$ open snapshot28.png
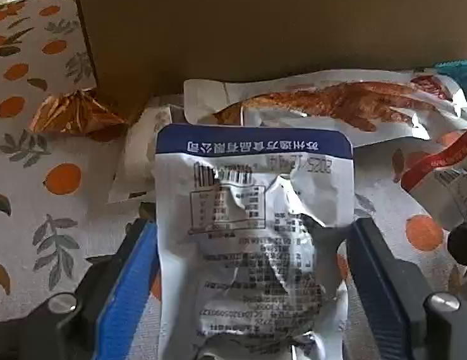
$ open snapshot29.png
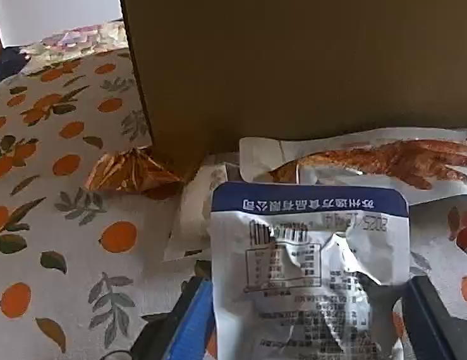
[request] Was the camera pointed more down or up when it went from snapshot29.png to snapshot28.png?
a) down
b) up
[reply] a
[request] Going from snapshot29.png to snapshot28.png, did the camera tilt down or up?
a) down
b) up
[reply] a
